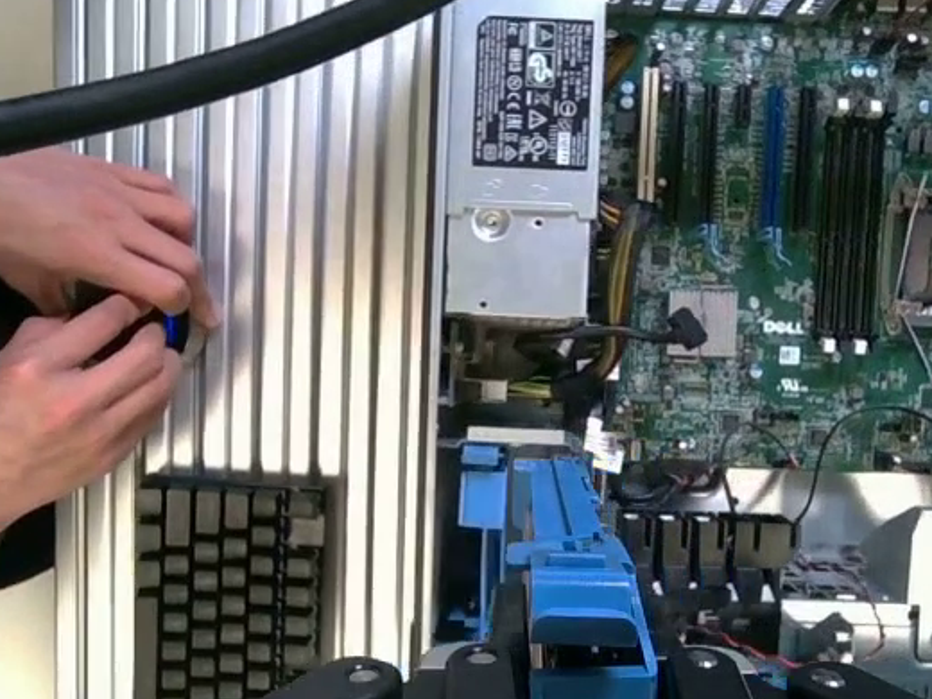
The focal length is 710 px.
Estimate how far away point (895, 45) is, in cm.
44.8
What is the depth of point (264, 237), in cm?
48.1
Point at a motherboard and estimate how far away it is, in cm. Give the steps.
Pixel: (862, 228)
Opposite edges: (837, 419), (848, 10)
Size in the image = sqrt((848 - 837)^2 + (419 - 10)^2) = 409 px
Physical size ≈ 26.3 cm
Depth = focal length * physical size / size in the image = 710 * 26.3 / 409 = 45.7 cm
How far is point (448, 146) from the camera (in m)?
0.31
